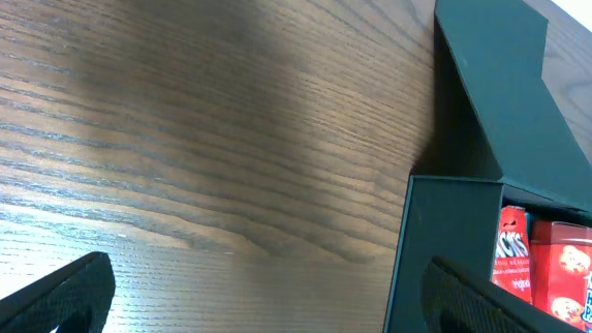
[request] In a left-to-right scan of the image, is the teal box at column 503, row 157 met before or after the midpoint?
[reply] after
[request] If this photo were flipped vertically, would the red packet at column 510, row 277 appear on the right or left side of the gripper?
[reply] right
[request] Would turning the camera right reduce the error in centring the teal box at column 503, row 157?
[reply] yes
